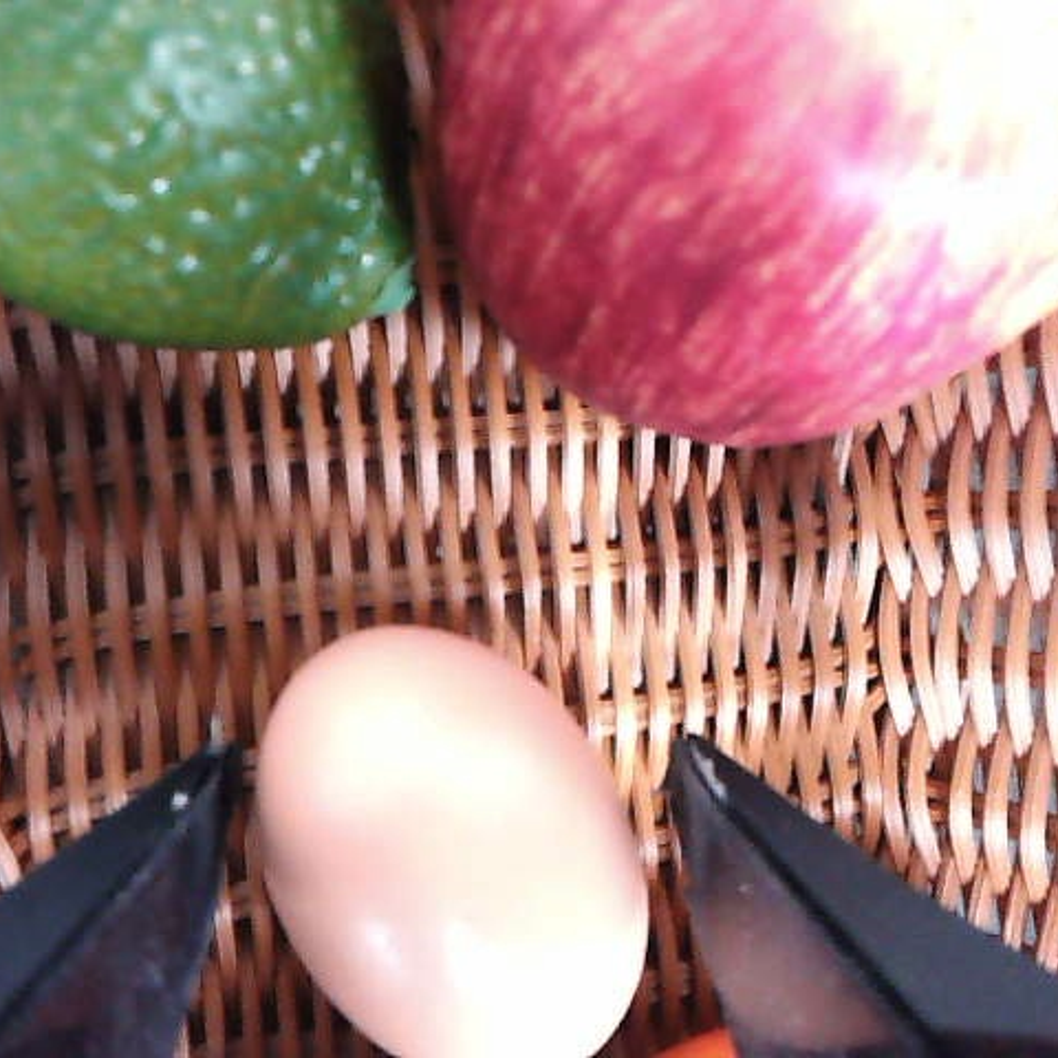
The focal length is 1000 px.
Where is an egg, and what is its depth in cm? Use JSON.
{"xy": [459, 882], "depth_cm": 10.8}
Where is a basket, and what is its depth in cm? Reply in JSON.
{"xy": [42, 560], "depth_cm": 13.7}
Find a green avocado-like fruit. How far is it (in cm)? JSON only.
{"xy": [164, 170], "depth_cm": 9.0}
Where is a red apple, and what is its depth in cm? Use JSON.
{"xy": [748, 219], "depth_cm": 7.7}
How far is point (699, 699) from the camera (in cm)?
15.1
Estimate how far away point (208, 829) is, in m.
0.109
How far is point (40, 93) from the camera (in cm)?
8.5
